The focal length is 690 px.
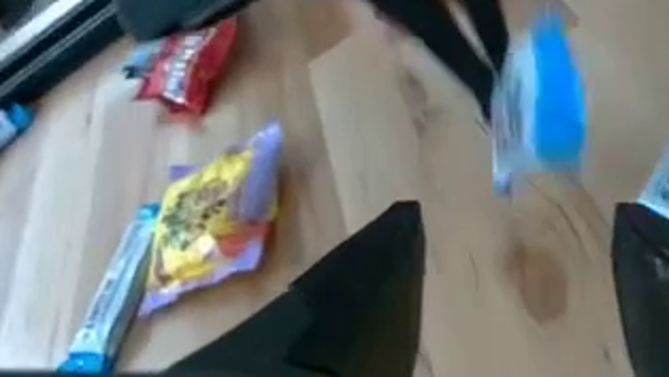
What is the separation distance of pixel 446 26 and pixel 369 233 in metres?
0.135

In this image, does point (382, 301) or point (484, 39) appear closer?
point (382, 301)

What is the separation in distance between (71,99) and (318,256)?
347 millimetres

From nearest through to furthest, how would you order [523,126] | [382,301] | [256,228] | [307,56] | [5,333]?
[382,301] → [523,126] → [256,228] → [307,56] → [5,333]

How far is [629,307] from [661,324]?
0.010 metres

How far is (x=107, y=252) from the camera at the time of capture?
16.19 inches

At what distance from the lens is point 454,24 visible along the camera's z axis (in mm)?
212

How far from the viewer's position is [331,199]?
0.319 m

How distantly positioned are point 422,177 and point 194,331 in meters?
0.123

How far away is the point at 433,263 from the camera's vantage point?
0.859ft

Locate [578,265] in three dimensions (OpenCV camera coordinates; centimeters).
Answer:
(8.1, 2.6, 22.2)

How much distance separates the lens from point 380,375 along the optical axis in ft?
0.239

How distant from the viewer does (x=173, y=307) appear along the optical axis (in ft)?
1.142

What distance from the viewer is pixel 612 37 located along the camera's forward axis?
264 mm

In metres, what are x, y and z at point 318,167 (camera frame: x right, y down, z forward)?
(-0.006, -0.011, 0.337)

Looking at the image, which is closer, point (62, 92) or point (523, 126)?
point (523, 126)

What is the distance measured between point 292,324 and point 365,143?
259 millimetres

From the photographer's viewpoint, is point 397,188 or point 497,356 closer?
point 497,356

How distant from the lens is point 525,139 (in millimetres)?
168

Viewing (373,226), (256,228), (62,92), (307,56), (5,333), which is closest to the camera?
(373,226)

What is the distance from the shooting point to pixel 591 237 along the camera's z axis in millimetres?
225

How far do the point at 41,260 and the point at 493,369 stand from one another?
1.051 feet

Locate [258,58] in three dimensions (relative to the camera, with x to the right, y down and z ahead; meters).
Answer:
(-0.045, -0.080, 0.435)
